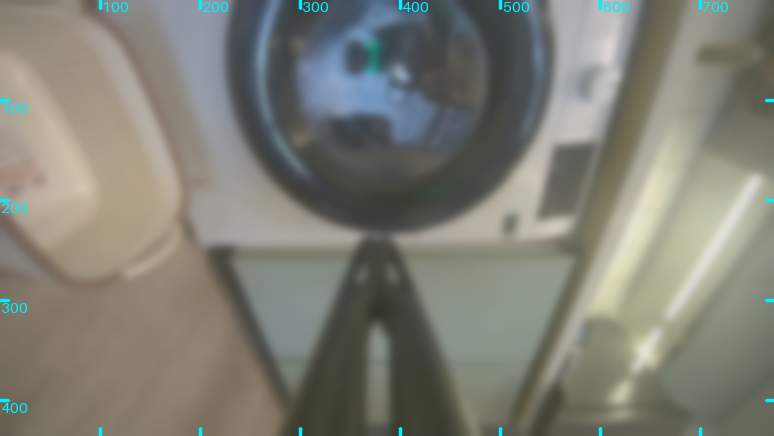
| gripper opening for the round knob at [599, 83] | 5.6 cm. |
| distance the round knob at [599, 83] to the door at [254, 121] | 54.2 cm. |
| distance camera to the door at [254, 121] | 47.2 cm. |
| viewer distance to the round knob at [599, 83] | 44.3 cm. |
